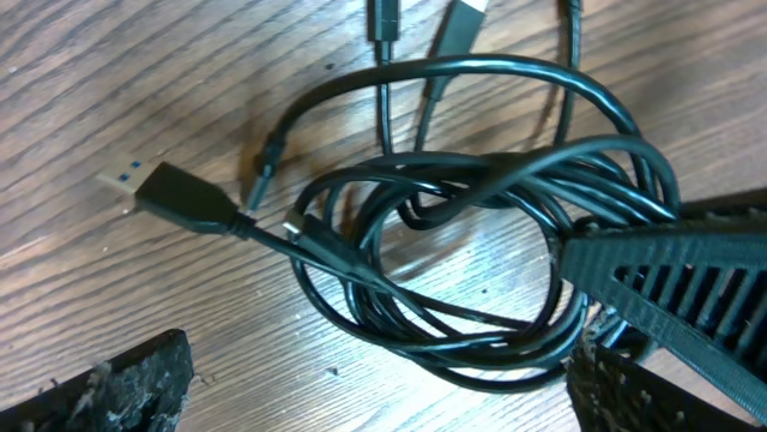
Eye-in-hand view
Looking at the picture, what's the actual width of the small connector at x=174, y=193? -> about 1.6cm
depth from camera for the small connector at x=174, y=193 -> about 12.6cm
